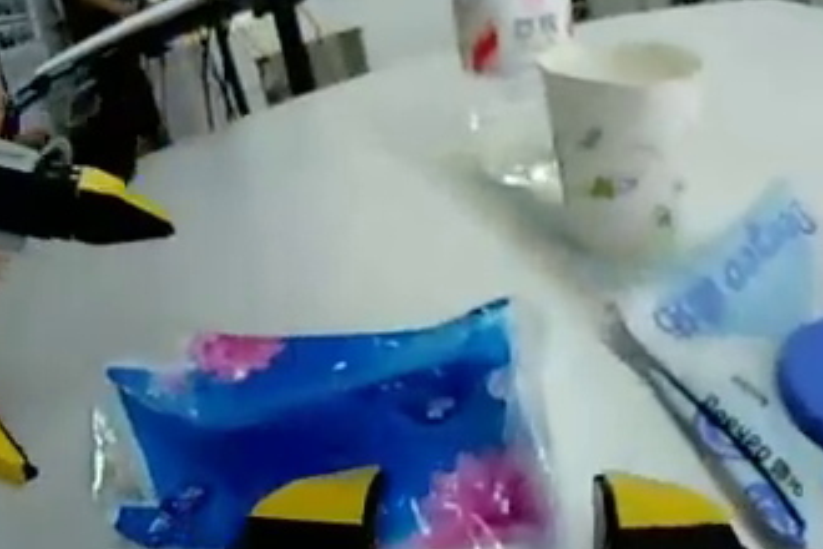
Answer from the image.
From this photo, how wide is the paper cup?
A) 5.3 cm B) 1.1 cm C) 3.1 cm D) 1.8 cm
A
